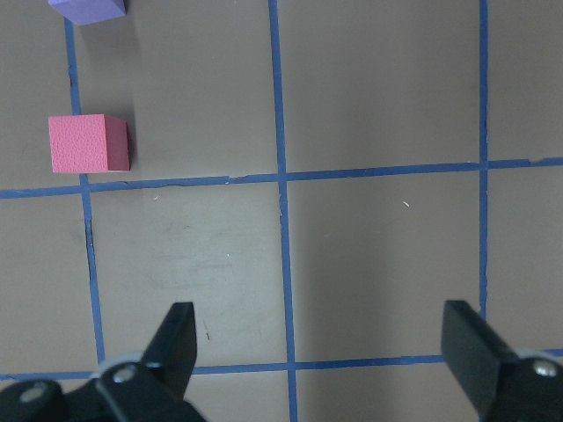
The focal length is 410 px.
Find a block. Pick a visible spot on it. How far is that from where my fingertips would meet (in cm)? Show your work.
Where the fingertips would meet: at (318, 309), depth ≈ 15.9 cm
Block: at (89, 142), depth ≈ 43.0 cm
Ahead = object depth − fingertip depth = 43.0 − 15.9 = 27.1 cm
Right of the fingertips ≈ -22.0 cm
Down from the fingertips ≈ -10.9 cm
Total distance = √(ahead² + right² + down²) = √(27.1² + (-22.0)² + (-10.9)²) = 36.6 cm
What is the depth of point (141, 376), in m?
0.097
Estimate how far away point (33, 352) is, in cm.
51.7
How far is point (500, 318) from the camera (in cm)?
50.4
